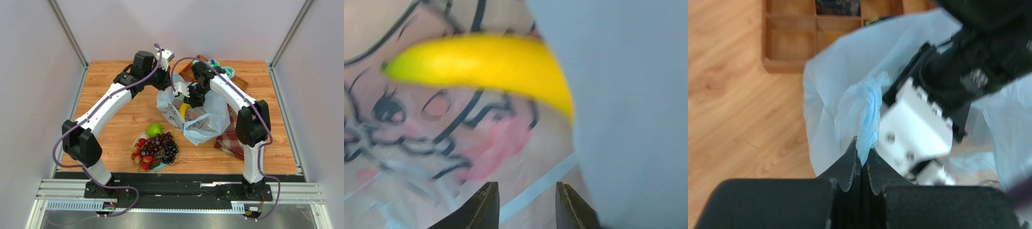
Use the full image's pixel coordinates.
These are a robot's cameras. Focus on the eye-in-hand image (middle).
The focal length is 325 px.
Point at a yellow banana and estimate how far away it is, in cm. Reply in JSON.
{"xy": [481, 62], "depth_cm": 20.1}
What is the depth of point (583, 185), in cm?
25.1
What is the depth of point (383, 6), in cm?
19.8
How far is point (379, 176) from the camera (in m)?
0.241
